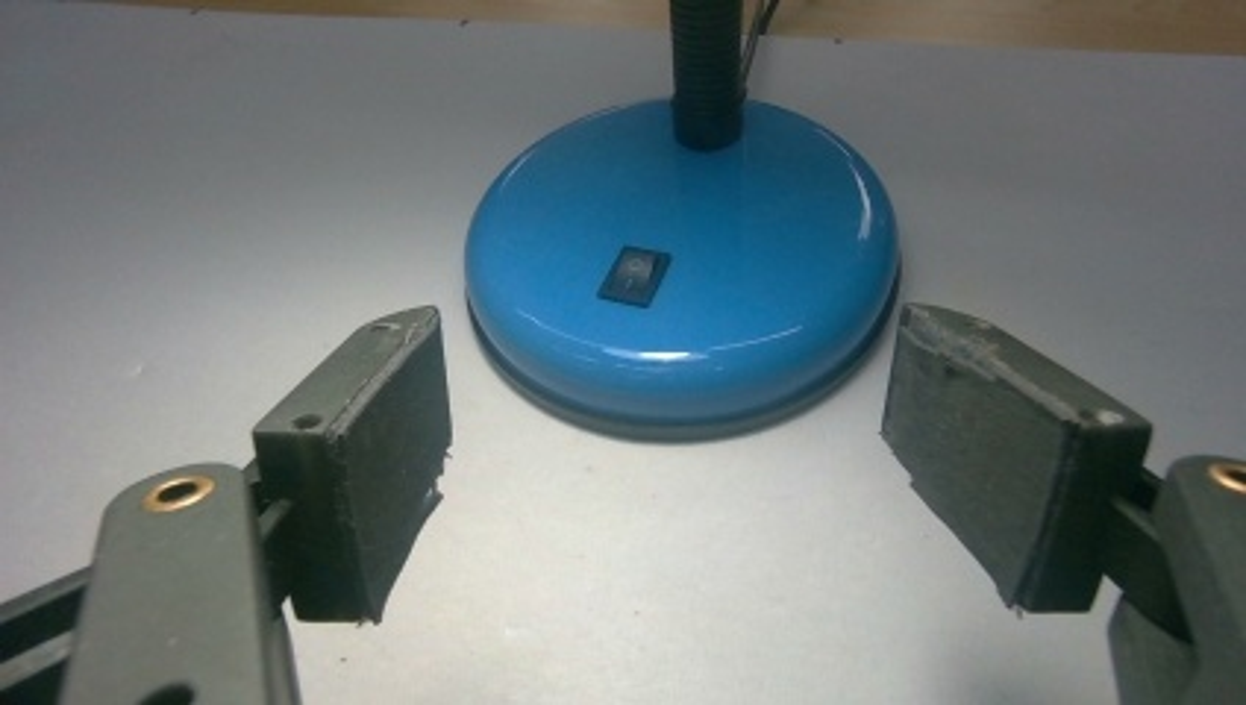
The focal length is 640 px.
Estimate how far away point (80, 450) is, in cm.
20.0
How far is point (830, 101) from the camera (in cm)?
27.2
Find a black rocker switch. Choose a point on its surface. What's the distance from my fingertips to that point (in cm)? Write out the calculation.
Where the fingertips would meet: at (672, 389), depth ~ 11.2 cm
Black rocker switch: at (630, 286), depth ~ 18.4 cm
Ahead = object depth - fingertip depth = 18.4 - 11.2 = 7.2 cm
Right of the fingertips ~ -0.6 cm
Down from the fingertips ~ -2.5 cm
Straight-line distance = sqrt(ahead**2 + right**2 + down**2) = sqrt(7.2**2 + (-0.6)**2 + (-2.5)**2) = 7.6 cm
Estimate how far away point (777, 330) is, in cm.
17.3
